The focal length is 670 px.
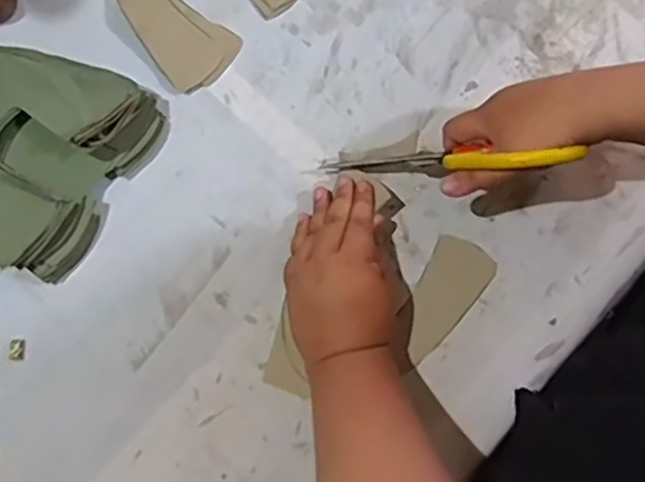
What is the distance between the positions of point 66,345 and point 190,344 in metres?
0.100

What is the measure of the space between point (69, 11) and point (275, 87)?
0.660 feet

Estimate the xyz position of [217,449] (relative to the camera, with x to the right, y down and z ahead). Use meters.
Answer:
(-0.081, 0.162, 0.561)

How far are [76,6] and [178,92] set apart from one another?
12.7cm

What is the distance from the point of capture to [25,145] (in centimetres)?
57.4

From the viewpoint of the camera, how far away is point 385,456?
1.396ft

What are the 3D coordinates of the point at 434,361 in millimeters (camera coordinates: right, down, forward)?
(92, 96, 552)

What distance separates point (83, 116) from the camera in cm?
55.9

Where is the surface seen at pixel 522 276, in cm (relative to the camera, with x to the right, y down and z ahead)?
(16.7, 2.8, 55.4)

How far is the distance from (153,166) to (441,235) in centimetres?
25.3

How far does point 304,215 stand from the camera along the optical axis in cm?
55.9

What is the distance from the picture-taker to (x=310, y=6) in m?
0.589

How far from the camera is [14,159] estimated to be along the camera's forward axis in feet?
1.875

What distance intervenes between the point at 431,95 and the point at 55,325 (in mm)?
369

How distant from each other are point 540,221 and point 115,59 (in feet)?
1.297

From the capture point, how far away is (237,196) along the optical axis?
22.70 inches

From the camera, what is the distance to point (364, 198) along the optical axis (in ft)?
1.771

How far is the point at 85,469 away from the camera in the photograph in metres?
0.567
